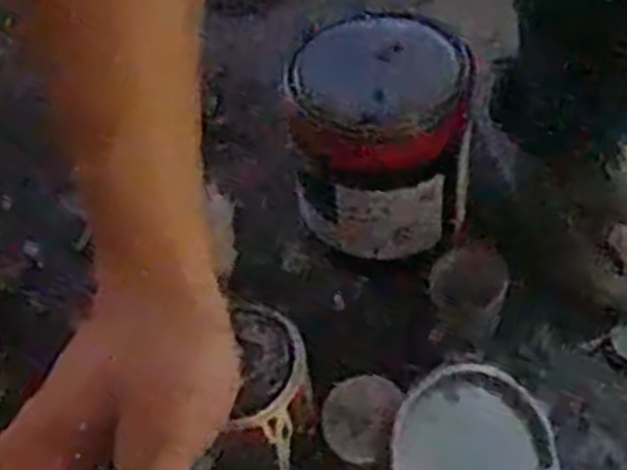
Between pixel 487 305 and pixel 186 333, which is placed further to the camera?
pixel 487 305

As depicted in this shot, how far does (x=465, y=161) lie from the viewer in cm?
81.6

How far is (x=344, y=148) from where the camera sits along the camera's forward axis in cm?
77.9

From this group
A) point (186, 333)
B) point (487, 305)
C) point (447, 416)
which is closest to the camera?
point (186, 333)

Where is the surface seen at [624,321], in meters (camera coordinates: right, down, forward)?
(0.266, 0.075, 0.808)

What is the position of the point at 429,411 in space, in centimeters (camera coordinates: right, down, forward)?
(8.8, 13.4, 73.0)

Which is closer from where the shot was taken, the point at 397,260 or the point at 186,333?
the point at 186,333

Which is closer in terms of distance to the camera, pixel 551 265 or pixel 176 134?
pixel 176 134

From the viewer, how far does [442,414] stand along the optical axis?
0.731 metres

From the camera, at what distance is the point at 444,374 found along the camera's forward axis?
0.735 meters

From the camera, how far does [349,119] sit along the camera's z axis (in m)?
0.785

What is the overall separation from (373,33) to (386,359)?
0.279m

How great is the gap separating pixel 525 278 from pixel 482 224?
2.49 inches

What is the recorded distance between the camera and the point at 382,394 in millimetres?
759

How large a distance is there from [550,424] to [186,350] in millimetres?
500

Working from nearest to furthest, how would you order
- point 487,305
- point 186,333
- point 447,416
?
1. point 186,333
2. point 447,416
3. point 487,305

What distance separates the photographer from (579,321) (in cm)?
80.8

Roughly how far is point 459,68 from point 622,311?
0.253 meters

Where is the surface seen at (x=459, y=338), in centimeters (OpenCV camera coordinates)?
(12.4, 8.8, 81.4)

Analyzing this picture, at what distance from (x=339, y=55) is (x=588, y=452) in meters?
0.383

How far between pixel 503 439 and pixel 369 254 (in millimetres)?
214

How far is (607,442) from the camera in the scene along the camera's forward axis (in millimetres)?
768

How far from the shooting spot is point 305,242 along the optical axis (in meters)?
0.893
